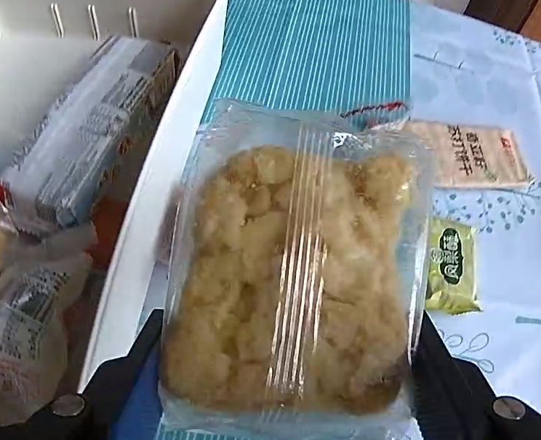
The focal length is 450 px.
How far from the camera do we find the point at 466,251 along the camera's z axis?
265 mm

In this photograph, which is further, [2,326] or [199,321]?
[2,326]

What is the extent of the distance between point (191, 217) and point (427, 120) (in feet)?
0.90

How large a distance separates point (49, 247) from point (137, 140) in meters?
0.10

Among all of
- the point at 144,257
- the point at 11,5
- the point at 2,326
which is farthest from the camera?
the point at 11,5

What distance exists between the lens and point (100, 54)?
0.28 meters

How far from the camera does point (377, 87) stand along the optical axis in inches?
13.37

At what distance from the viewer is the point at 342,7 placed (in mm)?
381

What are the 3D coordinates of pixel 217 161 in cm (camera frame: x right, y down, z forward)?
(-1.3, -1.5, 11.2)

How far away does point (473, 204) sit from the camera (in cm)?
30.0

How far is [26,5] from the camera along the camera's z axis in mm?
314

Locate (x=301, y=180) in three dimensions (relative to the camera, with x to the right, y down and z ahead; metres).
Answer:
(0.007, -0.009, 0.106)

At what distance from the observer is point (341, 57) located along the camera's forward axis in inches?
13.81

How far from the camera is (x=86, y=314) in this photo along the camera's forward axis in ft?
0.73

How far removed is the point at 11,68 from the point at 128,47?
0.13m

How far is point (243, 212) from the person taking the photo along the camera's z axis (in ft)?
0.35

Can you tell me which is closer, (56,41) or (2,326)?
(2,326)

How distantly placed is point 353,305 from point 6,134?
0.30 meters

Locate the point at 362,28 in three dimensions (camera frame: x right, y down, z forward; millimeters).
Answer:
(82, -172, 371)

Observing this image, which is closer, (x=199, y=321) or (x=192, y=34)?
(x=199, y=321)

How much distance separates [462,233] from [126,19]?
297 mm

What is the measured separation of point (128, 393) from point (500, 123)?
35.6 centimetres

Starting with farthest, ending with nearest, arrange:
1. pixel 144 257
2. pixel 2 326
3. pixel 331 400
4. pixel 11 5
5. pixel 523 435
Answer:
pixel 11 5 > pixel 144 257 > pixel 2 326 > pixel 331 400 > pixel 523 435
